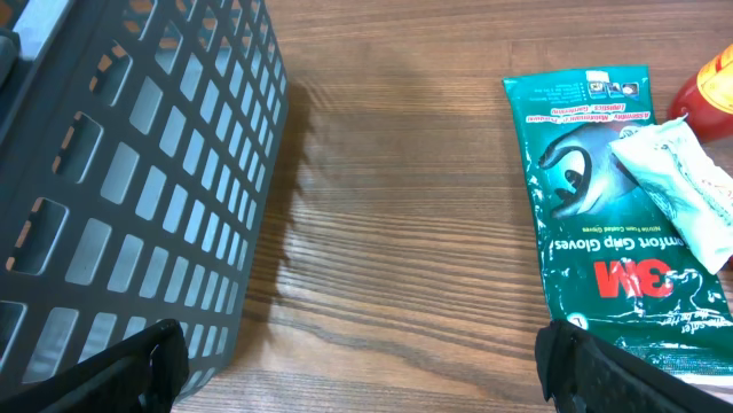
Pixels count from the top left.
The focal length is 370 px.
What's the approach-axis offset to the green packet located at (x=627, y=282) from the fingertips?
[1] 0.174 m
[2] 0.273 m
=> 1
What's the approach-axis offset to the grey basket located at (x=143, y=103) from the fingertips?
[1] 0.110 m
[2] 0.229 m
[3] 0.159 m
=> 1
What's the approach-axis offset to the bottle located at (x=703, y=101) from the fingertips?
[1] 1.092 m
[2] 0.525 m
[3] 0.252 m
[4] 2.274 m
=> 3
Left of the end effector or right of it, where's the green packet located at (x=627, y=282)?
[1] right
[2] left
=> 1
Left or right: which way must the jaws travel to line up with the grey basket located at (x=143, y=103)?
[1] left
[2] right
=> 1
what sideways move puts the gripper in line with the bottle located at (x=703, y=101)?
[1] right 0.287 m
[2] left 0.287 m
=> 1
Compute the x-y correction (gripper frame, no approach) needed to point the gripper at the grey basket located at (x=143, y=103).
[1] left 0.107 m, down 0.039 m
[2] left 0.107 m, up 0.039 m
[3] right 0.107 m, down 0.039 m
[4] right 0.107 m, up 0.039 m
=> 2
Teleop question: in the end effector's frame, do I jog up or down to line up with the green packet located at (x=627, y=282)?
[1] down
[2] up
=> 1
